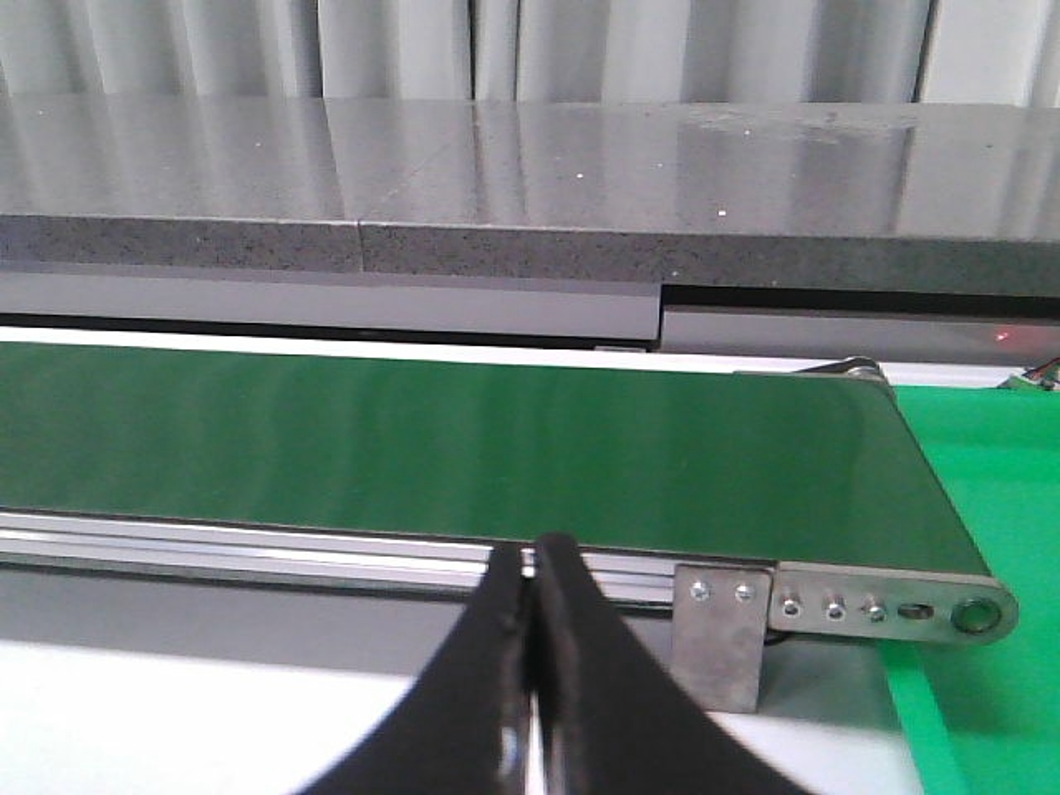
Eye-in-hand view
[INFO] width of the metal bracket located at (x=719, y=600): 3 cm
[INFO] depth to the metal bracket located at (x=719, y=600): 30 cm
